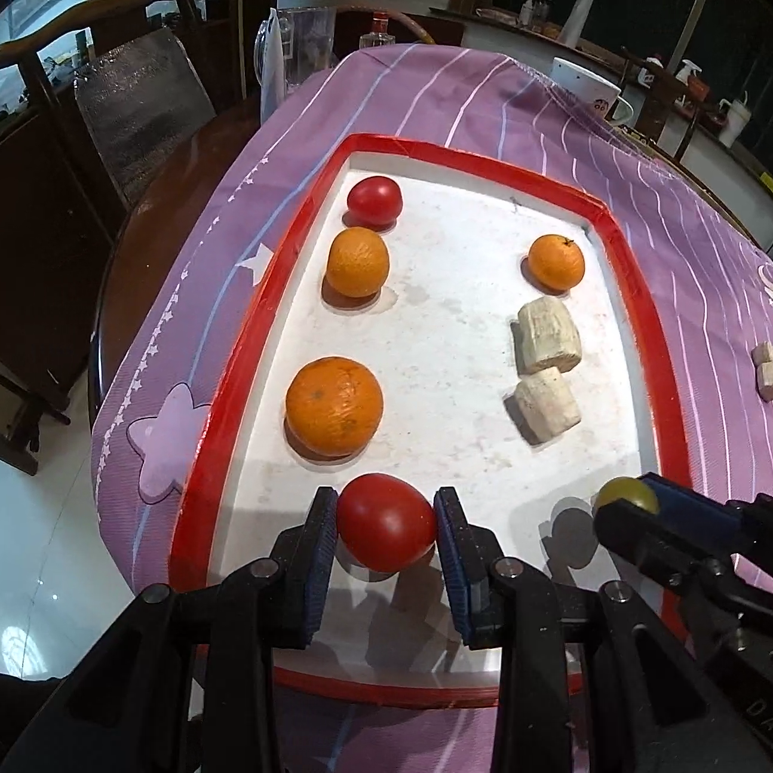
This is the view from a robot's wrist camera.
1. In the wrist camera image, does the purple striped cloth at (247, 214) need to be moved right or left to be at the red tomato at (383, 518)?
Right
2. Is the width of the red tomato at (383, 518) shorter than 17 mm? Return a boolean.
False
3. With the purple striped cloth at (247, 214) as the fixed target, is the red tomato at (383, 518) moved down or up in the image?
Up
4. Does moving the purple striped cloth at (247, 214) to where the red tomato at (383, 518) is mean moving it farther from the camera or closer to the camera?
Closer
